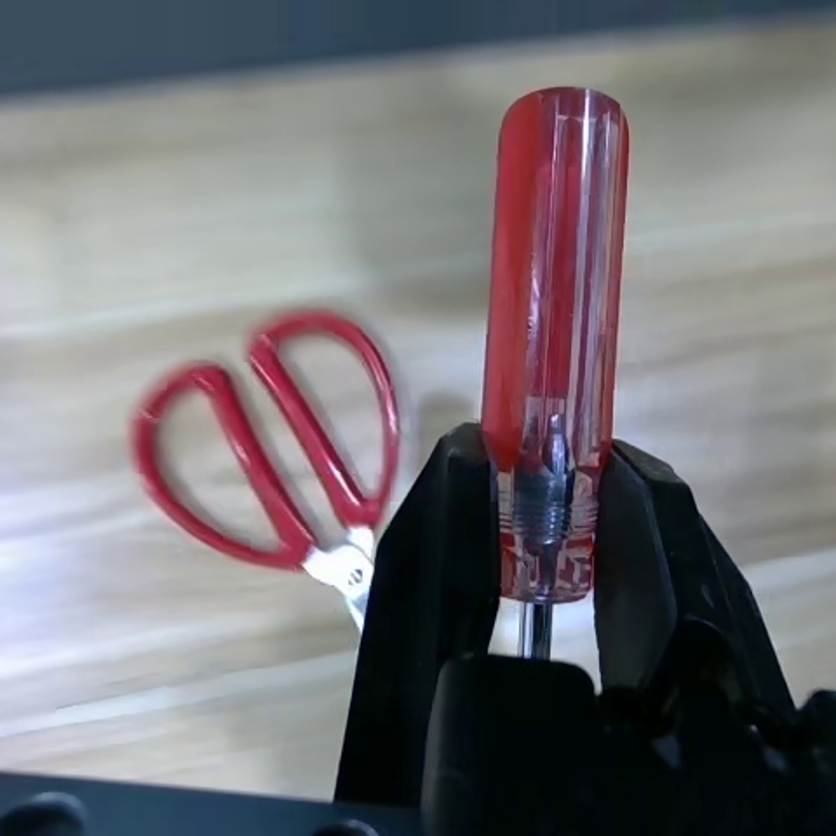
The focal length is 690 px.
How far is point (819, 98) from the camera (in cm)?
30.0
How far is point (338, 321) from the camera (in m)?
0.269
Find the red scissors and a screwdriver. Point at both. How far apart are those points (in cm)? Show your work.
Red scissors: pixel (305, 424), depth ≈ 25.8 cm
Screwdriver: pixel (552, 330), depth ≈ 12.2 cm
Gap across the image ≈ 8.3 cm
Depth gap = 25.8 − 12.2 = 13.6 cm
Total distance = √(gap across the image² + depth gap²) = √(8.3² + 13.6²) = 15.9 cm
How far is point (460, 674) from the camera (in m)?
0.066
